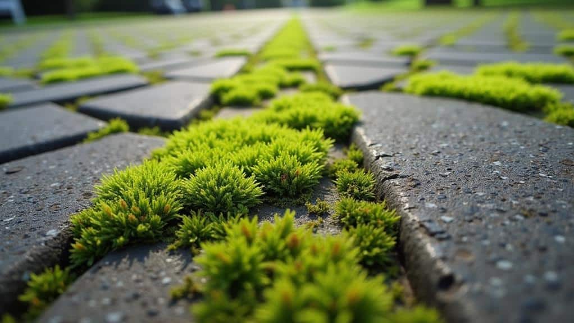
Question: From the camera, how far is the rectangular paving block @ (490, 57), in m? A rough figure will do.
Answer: Maybe 0.47 m.

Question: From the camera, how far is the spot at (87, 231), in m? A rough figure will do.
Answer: Maybe 0.19 m.

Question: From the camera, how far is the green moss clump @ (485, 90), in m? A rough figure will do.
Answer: Maybe 0.31 m.

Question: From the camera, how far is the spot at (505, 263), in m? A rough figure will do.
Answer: Maybe 0.16 m.

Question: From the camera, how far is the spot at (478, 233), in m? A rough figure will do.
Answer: Maybe 0.17 m.

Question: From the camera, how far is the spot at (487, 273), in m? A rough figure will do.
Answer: Maybe 0.16 m.

